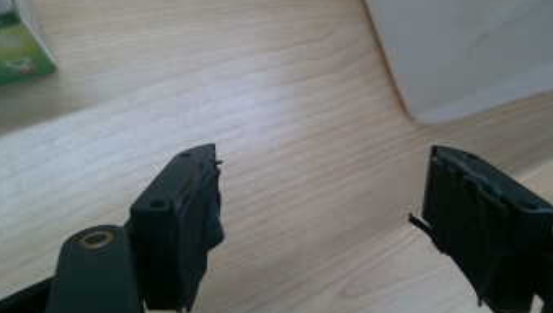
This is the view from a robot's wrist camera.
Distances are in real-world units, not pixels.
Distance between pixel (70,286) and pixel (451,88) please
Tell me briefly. About 165 millimetres.
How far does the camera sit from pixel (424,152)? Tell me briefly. Approximately 198 millimetres.
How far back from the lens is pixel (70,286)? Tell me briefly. It's 58 millimetres away.
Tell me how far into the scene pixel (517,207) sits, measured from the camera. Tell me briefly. 69 millimetres, roughly.
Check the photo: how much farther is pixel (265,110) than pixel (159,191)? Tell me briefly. About 96 millimetres.
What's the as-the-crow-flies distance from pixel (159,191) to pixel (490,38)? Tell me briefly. Straight line: 135 millimetres.
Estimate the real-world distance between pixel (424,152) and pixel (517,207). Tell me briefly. Close to 134 millimetres.
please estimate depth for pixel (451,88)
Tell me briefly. Pixel (451,88) sits about 163 millimetres away.
